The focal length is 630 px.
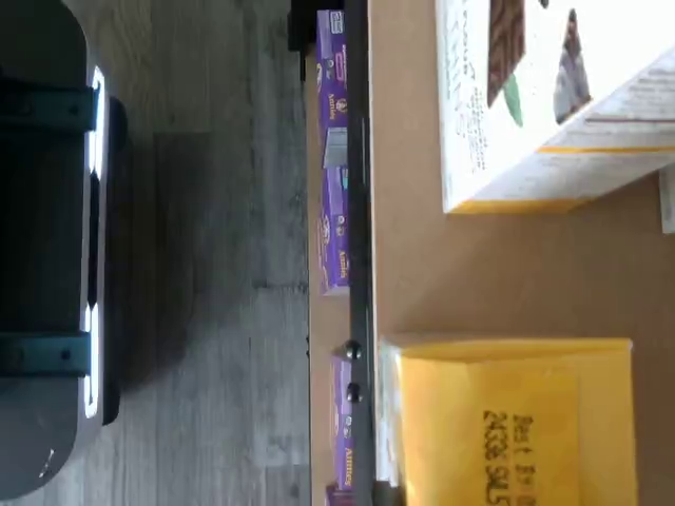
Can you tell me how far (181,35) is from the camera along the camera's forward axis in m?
1.014

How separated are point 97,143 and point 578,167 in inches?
23.39

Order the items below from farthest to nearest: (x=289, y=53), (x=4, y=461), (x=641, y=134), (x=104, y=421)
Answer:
(x=289, y=53), (x=104, y=421), (x=4, y=461), (x=641, y=134)

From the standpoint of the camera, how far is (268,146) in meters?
1.008

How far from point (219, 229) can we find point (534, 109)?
0.858 metres

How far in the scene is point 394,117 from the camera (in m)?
0.266

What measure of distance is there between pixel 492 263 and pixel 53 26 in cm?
57.8

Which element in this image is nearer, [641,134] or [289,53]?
[641,134]

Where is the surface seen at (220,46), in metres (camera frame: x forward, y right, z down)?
(1.018, -0.200, -0.347)

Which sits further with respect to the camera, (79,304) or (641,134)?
(79,304)

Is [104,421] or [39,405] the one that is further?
[104,421]

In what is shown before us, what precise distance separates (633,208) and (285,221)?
0.760 m

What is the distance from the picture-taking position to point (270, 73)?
1.021 m

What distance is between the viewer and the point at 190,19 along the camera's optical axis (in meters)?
1.019

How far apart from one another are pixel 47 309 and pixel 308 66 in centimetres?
54.6

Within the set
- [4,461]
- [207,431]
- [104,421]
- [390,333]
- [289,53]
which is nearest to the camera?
[390,333]

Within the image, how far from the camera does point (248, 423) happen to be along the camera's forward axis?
956 millimetres

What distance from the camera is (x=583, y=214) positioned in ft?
0.877

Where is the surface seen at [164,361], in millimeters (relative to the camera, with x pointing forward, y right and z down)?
(955, -273, 144)

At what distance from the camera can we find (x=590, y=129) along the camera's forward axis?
152 mm

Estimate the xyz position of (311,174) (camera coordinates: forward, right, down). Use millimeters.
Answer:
(942, -52, -134)

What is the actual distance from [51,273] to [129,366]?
353 millimetres

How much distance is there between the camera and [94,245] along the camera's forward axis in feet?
2.224
